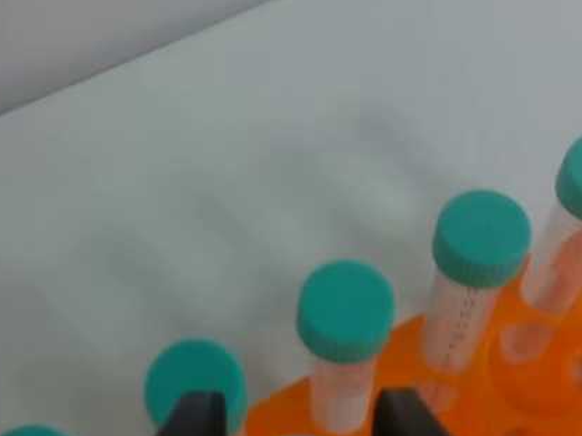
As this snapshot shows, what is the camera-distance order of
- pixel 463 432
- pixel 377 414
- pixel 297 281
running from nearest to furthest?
pixel 377 414
pixel 463 432
pixel 297 281

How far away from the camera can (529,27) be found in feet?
1.232

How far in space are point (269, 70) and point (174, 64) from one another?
0.134ft

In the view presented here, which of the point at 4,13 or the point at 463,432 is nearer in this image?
the point at 463,432

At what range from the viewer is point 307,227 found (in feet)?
1.028

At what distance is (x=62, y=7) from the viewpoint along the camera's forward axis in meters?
0.342

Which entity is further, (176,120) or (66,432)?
(176,120)

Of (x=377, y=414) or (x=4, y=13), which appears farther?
(x=4, y=13)

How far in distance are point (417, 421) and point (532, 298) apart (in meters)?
0.142

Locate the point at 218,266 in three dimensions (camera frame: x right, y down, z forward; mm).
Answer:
(-26, 17, 304)

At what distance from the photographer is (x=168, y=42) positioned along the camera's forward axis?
383 mm

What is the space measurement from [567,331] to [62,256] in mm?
175

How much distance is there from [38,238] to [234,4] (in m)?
0.146

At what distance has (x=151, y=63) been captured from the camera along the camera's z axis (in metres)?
0.365

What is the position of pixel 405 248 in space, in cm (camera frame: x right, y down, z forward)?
(4.1, 1.1, 30.8)

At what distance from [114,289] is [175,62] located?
115 millimetres

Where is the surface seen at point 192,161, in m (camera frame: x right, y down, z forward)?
(-0.039, -0.022, 0.333)

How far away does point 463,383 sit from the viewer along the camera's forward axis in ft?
0.760

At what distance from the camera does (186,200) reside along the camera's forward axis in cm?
32.1

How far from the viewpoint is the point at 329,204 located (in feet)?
1.048

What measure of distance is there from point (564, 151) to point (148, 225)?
16.3 cm

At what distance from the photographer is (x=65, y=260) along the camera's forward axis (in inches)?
12.02

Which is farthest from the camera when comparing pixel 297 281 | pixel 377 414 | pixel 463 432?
pixel 297 281
